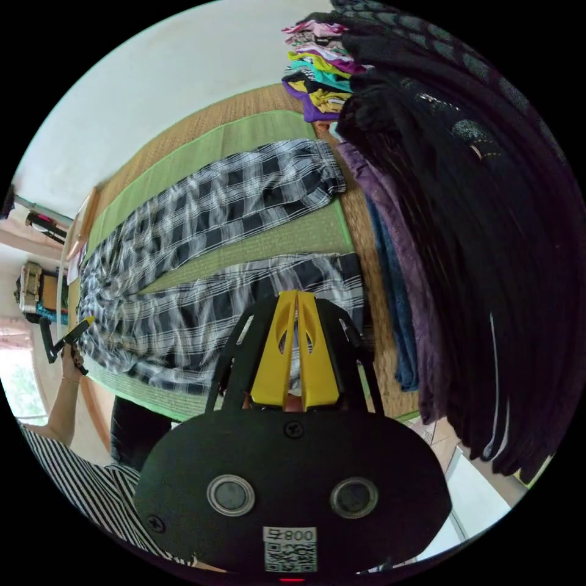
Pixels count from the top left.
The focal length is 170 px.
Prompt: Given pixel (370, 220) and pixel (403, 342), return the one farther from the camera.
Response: Pixel (370, 220)

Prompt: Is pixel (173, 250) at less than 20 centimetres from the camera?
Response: No

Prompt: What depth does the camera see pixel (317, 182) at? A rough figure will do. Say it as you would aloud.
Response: Twenty-five centimetres

